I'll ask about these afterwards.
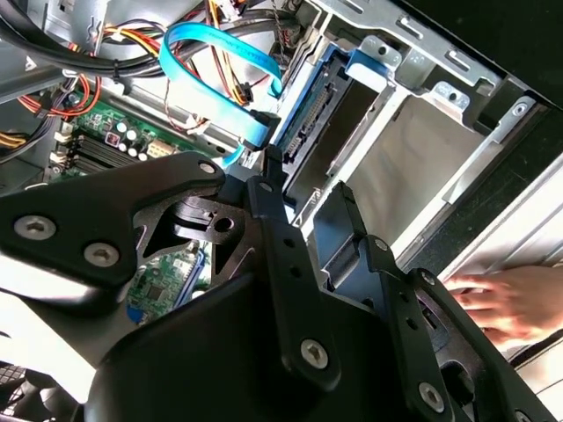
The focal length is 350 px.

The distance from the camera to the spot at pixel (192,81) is 4.7 inches.
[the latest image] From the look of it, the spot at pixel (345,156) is 6.4 inches from the camera.
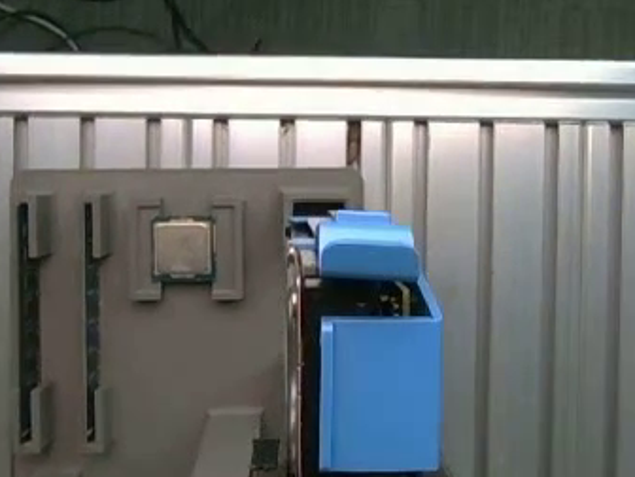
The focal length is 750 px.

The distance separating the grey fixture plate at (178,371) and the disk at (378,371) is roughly 13.6 inches.
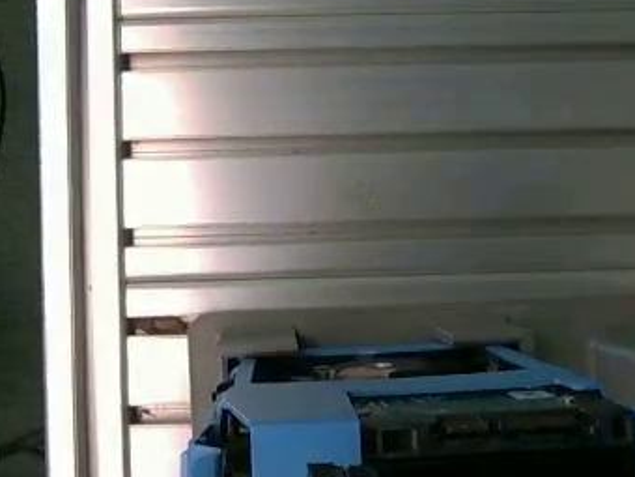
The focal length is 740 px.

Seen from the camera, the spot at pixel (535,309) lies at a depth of 13.2 inches.
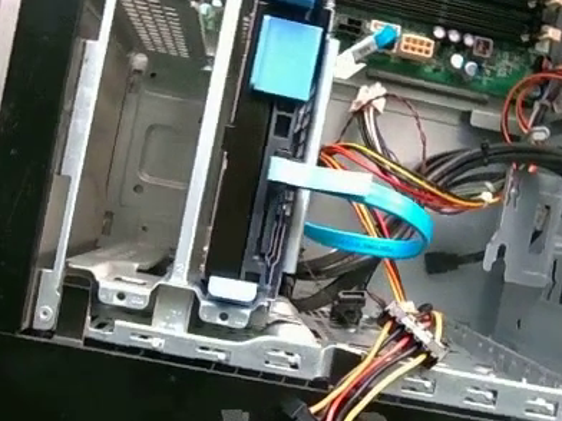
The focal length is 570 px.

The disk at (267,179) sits 7.4 inches from the camera.
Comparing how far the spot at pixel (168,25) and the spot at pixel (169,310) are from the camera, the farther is the spot at pixel (168,25).
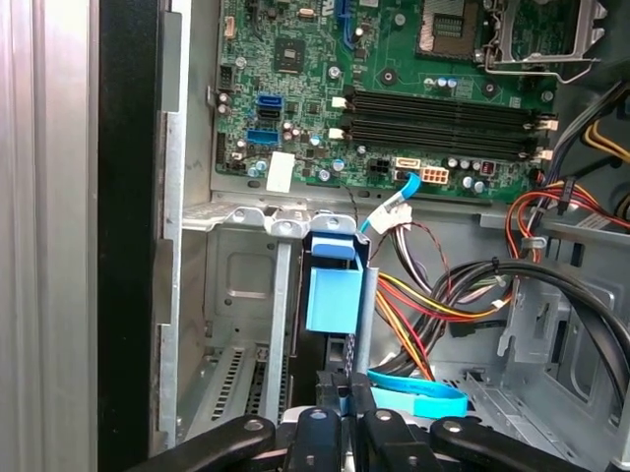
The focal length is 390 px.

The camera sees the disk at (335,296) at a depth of 6.2 inches.
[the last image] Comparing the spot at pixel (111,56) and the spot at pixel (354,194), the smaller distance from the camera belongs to the spot at pixel (111,56).
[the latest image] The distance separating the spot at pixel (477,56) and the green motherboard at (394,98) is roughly 2.7 inches.
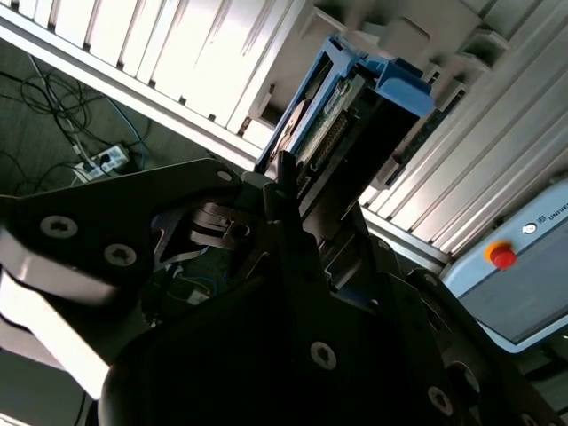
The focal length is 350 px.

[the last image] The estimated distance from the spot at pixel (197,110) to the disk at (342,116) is 13.5 inches.
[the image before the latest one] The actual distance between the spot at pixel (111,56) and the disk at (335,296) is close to 4.5 inches.
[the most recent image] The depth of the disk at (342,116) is 5.0 inches.
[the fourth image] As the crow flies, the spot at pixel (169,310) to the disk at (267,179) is 2.3 inches.
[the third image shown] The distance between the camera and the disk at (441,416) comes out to 7.4 inches.
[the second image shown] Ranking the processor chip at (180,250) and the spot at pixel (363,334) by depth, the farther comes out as the processor chip at (180,250).
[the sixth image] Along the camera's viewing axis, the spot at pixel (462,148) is 17.6 inches out.
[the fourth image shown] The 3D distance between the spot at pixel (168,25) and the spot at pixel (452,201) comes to 6.5 inches.
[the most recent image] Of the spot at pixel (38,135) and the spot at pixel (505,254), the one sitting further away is the spot at pixel (38,135).
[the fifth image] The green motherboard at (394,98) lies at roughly 10.9 inches from the camera.
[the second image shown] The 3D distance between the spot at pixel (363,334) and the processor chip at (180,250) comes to 12.7 inches.
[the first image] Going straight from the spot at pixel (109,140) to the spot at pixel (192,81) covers 8.1 inches.
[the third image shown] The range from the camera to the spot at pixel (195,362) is 12.8 inches.
